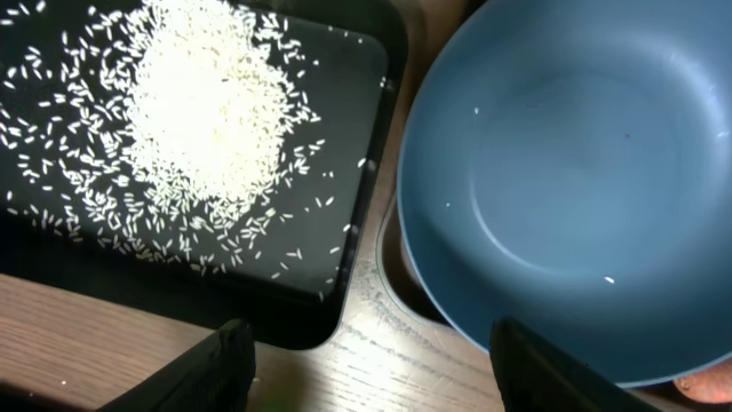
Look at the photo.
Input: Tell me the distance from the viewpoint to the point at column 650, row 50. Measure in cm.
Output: Somewhere near 19.9cm.
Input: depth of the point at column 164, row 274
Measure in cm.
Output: I'd estimate 24.0cm.
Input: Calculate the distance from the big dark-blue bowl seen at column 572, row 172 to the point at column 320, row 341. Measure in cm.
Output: The distance is about 17.0cm.
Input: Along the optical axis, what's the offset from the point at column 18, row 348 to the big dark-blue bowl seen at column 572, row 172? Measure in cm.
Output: Looks like -4.9cm.
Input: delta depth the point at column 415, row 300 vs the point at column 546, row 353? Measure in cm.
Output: Looks like 16.0cm.
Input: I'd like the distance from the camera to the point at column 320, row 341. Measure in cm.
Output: Depth: 19.9cm.
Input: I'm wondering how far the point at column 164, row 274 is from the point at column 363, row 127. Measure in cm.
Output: approx 16.0cm
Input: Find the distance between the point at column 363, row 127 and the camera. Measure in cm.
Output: 21.7cm or so.
